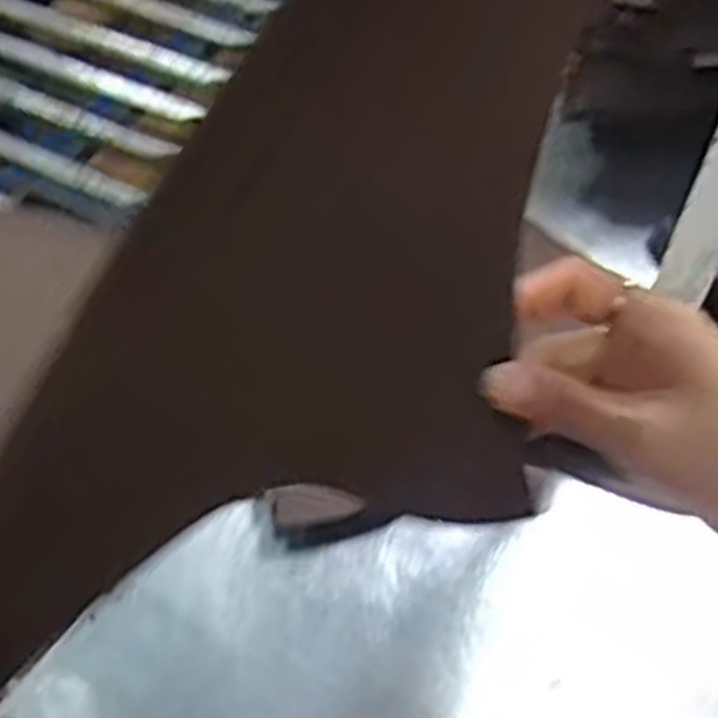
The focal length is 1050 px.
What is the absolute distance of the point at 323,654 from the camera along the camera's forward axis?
493mm

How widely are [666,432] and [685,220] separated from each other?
11.78 inches

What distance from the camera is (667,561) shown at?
1.733 feet

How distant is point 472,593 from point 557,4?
0.964 feet

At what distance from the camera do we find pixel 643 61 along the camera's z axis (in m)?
0.731

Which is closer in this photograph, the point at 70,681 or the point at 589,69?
the point at 70,681

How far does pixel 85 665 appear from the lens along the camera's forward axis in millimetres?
476

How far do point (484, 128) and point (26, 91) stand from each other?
1.925ft

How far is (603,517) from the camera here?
1.765 ft

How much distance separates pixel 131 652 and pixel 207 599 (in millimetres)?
46

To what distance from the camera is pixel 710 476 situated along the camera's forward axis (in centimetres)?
37.3

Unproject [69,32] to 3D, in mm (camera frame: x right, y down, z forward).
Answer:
(-250, -280, 899)

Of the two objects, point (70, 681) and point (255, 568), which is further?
point (255, 568)

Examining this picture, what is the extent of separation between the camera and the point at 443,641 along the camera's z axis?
0.505 meters

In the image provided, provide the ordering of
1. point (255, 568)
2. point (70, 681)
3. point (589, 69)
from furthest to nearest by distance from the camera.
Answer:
point (589, 69), point (255, 568), point (70, 681)

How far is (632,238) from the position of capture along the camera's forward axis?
73.9 cm

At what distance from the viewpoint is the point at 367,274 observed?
14.97 inches

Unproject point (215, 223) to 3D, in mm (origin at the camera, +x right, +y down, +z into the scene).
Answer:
(-53, -49, 381)

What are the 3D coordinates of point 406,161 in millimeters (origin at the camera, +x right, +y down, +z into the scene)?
(15, -65, 360)

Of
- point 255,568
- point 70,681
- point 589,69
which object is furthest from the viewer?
point 589,69

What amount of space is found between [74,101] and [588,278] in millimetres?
563

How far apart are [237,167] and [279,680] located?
0.245m
